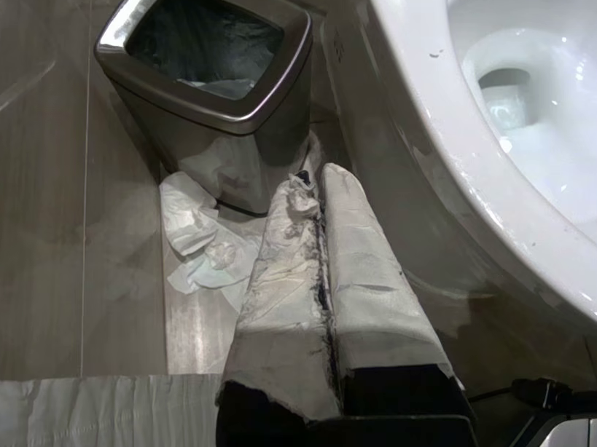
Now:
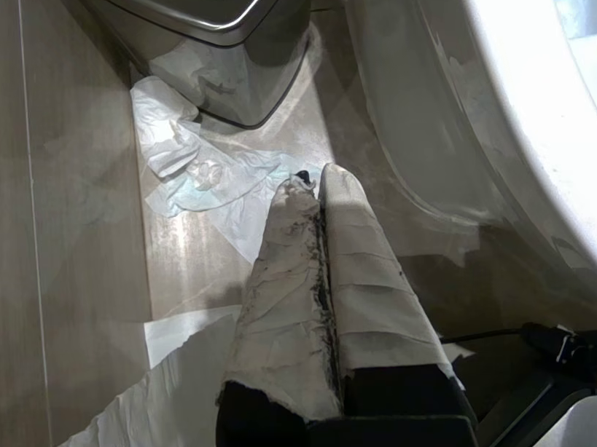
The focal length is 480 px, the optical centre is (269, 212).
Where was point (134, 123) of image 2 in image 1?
[161, 212]
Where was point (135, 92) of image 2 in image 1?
[164, 186]
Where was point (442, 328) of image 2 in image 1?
hidden
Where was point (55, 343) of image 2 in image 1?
[91, 378]
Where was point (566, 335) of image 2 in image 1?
[548, 382]
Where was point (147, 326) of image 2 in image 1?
hidden
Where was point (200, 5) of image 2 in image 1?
[222, 104]
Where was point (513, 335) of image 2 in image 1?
[507, 395]
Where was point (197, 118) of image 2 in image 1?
[215, 207]
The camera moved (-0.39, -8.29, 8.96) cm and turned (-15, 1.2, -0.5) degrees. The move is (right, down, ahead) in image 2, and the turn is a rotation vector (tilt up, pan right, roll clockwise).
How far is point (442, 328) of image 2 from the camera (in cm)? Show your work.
In image 1: hidden, so can't triangulate
Estimated depth ≈ 69.4 cm
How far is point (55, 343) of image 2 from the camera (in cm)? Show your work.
In image 1: (91, 378)
Lens distortion: small
Corrected for the turn = (91, 378) rotated by (15, -1.2, 0.5) degrees = (88, 245)
Disparity in y = 245 - 343 = -98 px
Pixels from centre = 245 - 212 = 33 px
Depth = (focal length × move down - pixels from centre × move ahead) / disparity = (480 × (-8.29) - 33 × 8.96) / (-98) = (-3979.2 - 295.68) / (-98) = -4274.88 / (-98) = 43.6 cm
